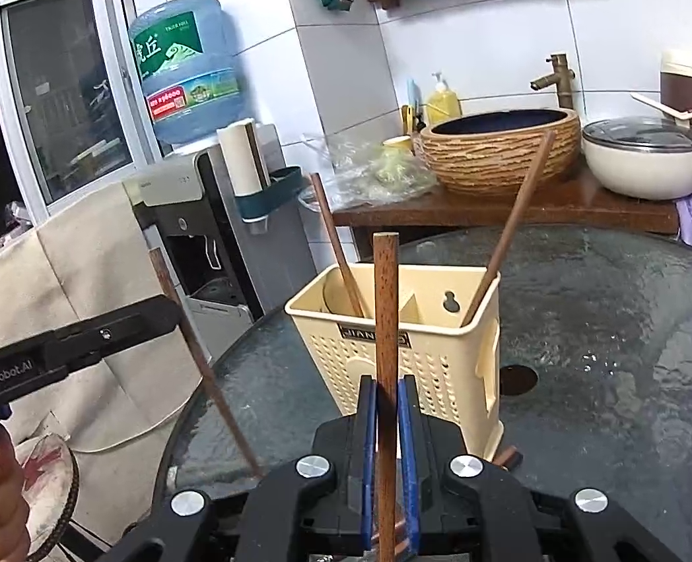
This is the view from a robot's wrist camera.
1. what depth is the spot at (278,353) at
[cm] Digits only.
53.6
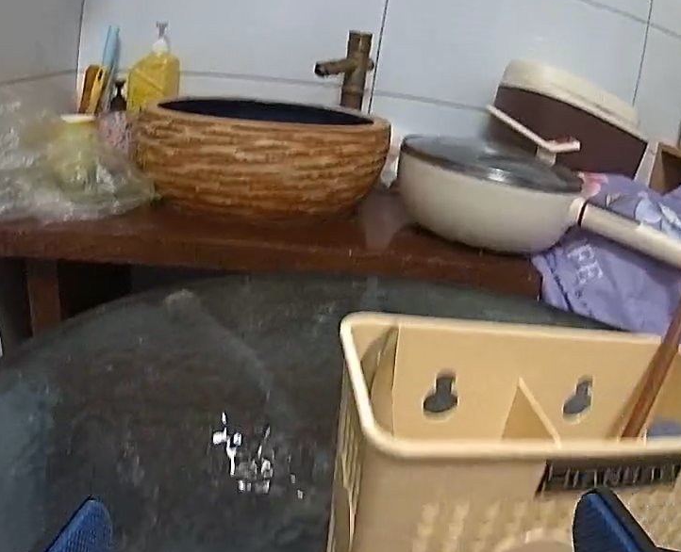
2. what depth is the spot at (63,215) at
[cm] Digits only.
72.3
